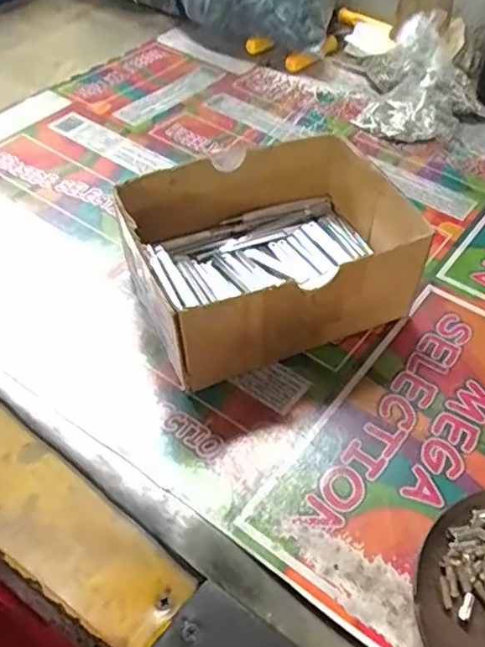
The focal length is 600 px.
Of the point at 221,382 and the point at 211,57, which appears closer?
the point at 221,382

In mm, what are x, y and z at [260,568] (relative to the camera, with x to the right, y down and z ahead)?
(9, 118, 282)

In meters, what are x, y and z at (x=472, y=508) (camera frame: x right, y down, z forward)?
(0.114, 0.092, 0.285)

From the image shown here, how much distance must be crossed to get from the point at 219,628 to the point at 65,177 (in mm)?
358

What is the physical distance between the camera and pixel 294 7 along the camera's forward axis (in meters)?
0.58

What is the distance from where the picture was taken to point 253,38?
0.61 metres

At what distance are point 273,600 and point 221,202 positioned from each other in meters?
0.25

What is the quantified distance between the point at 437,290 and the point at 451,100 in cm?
22.3

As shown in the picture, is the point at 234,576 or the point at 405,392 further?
the point at 405,392

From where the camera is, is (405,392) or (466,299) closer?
(405,392)

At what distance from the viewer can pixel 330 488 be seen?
30.8 centimetres

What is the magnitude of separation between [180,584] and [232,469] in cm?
6.2

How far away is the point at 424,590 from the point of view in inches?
10.17

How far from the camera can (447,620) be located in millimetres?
253

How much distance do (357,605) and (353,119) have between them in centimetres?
42.1

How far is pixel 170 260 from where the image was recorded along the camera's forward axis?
380 mm

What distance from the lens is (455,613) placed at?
256 millimetres

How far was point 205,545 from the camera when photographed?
0.947ft

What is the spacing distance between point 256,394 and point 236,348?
0.113ft

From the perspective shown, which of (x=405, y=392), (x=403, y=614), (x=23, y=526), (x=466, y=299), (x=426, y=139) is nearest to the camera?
(x=403, y=614)

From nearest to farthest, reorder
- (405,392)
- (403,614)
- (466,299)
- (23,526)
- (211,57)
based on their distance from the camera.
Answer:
(403,614) → (23,526) → (405,392) → (466,299) → (211,57)

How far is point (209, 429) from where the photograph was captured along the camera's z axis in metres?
0.33

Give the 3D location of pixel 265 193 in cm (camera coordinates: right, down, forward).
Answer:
(1.7, -9.0, 42.0)
